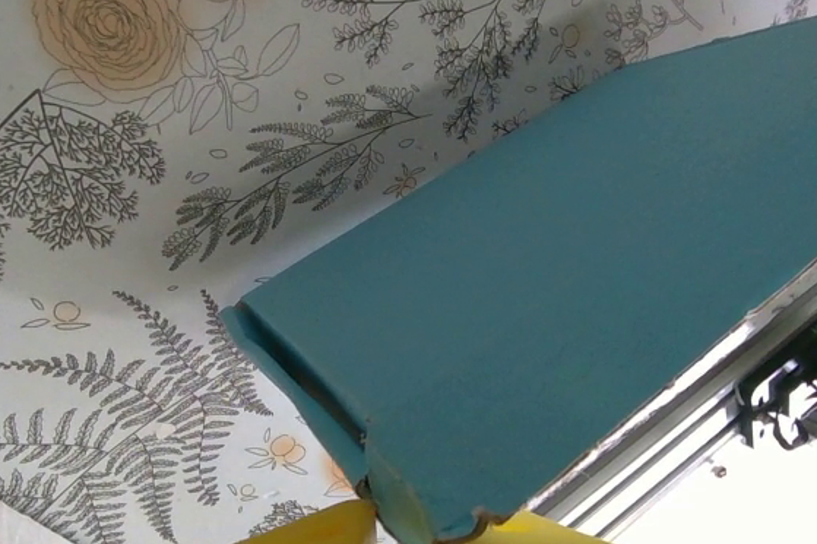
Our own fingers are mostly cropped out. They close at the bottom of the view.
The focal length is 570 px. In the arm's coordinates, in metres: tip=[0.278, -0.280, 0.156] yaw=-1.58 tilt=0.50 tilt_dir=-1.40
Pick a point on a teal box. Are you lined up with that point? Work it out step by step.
Teal box: pixel (468, 338)
Spot straight below the gripper: (328, 412)
Gap right in the picture: about 0.023 m
Gap up in the picture: about 0.021 m
Picture right, in the arm's axes = (cos(yaw), sin(yaw)) = (cos(-1.58), sin(-1.58)) = (-0.009, -1.000)
Picture up, in the arm's axes = (-sin(yaw), cos(yaw)) = (1.000, -0.009)
Move = gap right * picture right + gap up * picture up = 0.023 * (-0.009, -1.000) + 0.021 * (1.000, -0.009) = (0.021, -0.023) m
Goal = tip + move = (0.278, -0.280) + (0.021, -0.023) = (0.299, -0.303) m
Distance to move = sqrt(0.021^2 + (-0.023)^2) = 0.031 m
Lined up (within 0.02 m)? 0.031 >= 0.02, so no
